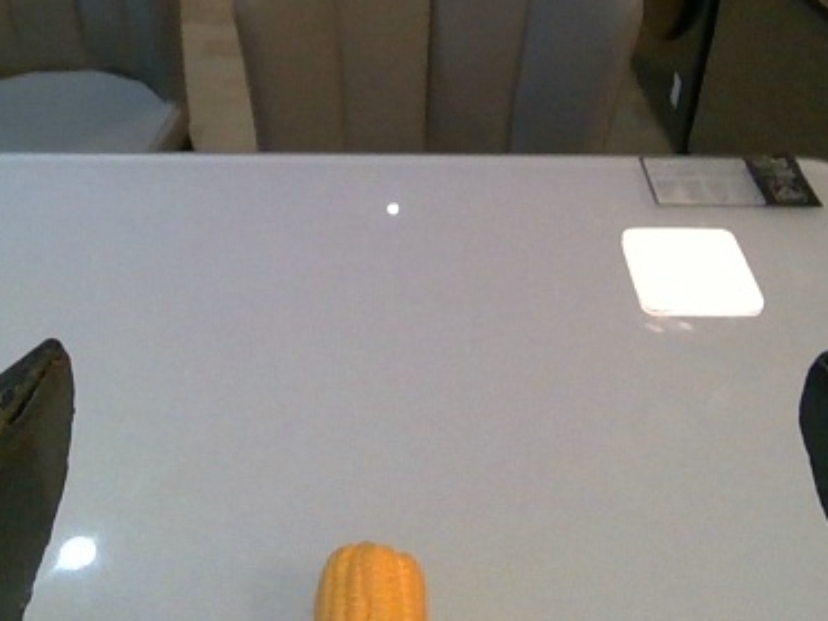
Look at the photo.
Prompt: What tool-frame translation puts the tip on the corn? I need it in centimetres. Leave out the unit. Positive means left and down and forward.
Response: +0.5, +27.9, +16.0

